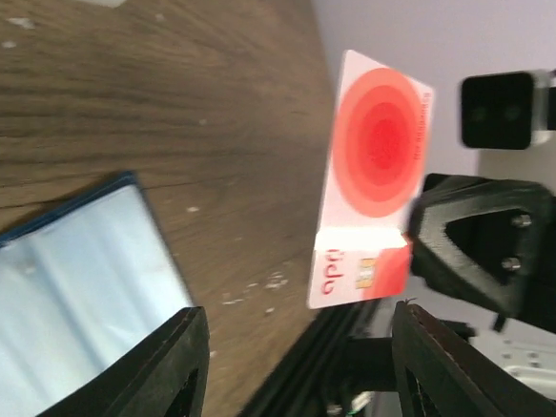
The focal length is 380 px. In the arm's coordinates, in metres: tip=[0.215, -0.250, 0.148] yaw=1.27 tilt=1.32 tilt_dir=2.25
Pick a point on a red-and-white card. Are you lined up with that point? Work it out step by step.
Red-and-white card: at (374, 176)
Spot straight below the gripper: (4, 351)
Error right in the picture ≈ 0.024 m
Error up in the picture ≈ 0.052 m
Picture right, in the arm's axes = (cos(yaw), sin(yaw)) = (cos(1.27), sin(1.27)) = (0.296, 0.955)
Picture up, in the arm's axes = (-sin(yaw), cos(yaw)) = (-0.955, 0.296)
Move = error right × picture right + error up × picture up = 0.024 × (0.296, 0.955) + 0.052 × (-0.955, 0.296) = (-0.043, 0.038) m
Target = tip + move = (0.215, -0.250) + (-0.043, 0.038) = (0.172, -0.212) m
Distance to move = √((-0.043)² + 0.038²) = 0.057 m
Lined up (within 0.02 m)? 0.057 ≥ 0.02, so no
